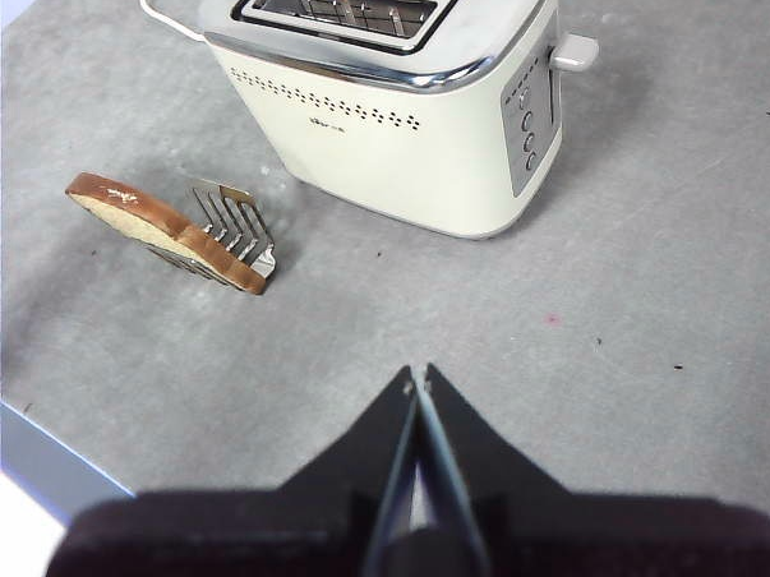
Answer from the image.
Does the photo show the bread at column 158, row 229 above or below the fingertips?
The bread at column 158, row 229 appears above the fingertips in the photo.
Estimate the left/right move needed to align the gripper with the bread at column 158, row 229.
Probably 6.7 in left.
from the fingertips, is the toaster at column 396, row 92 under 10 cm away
no
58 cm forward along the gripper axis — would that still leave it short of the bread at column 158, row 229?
no
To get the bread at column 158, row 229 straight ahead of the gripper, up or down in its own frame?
In gripper coordinates, pointing straight at the bread at column 158, row 229 requires the gripper to move down.
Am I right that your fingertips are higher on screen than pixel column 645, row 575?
Yes.
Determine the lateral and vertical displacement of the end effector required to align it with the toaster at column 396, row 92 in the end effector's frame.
The gripper should go 0.5 in left and 1.8 in up.
